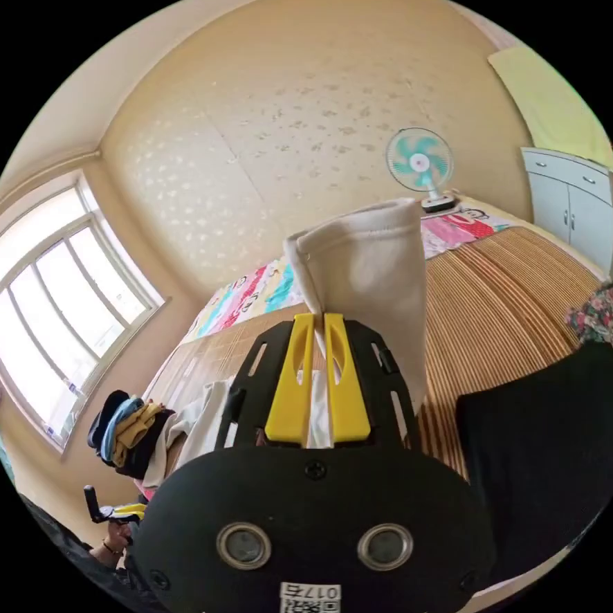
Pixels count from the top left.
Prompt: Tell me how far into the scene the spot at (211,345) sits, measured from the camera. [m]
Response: about 1.015 m

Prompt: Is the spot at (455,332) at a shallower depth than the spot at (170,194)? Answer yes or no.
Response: yes

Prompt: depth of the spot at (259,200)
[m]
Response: about 1.396 m

